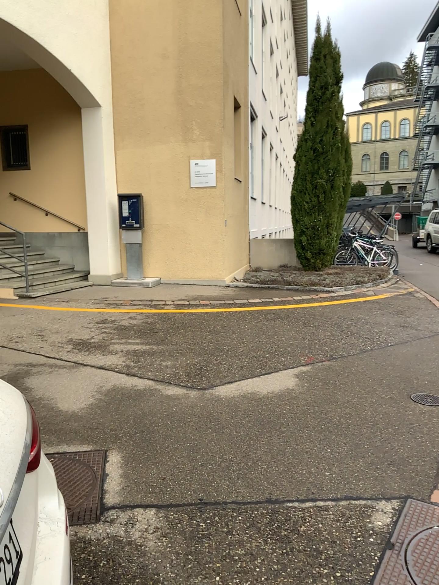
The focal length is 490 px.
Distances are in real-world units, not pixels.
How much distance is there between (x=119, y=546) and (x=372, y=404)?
236 centimetres

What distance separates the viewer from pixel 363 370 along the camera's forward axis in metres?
4.71

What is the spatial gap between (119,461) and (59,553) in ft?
4.53

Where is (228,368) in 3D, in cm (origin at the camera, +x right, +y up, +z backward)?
(10, -83, -491)

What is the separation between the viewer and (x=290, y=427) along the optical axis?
3455 mm

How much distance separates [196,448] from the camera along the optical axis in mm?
3146

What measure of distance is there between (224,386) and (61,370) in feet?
5.30

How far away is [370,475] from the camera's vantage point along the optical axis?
2.85 metres

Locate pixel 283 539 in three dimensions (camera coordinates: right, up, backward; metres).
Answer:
(0.31, -1.19, -2.29)

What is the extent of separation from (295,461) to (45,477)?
1.70m

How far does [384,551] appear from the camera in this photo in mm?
2232

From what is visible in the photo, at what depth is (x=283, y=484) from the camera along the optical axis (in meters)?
2.74

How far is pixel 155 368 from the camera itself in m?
4.83

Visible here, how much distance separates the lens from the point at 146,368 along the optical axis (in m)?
4.82

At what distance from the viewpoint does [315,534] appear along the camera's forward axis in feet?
7.62

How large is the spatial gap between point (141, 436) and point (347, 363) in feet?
8.12

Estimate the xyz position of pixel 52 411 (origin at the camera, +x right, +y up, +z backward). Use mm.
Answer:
(-1232, -930, -3611)

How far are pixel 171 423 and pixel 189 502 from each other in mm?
971
